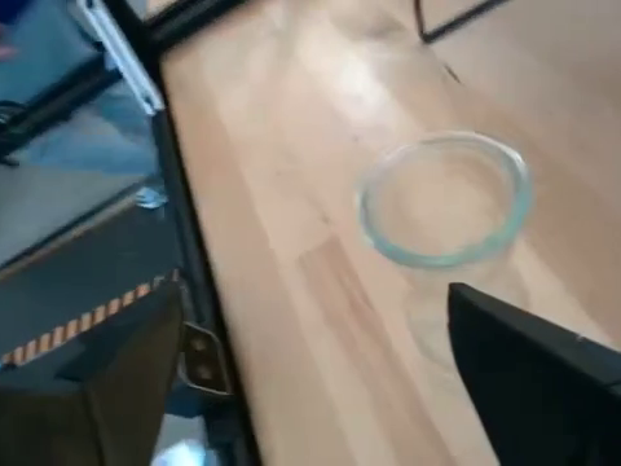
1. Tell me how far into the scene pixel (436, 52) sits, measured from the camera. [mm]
341 millimeters
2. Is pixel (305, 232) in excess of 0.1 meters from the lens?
Yes
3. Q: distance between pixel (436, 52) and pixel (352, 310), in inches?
8.8 inches
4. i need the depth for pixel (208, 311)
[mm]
89 millimeters
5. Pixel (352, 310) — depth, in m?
0.261 meters
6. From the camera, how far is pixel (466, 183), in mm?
276 millimeters
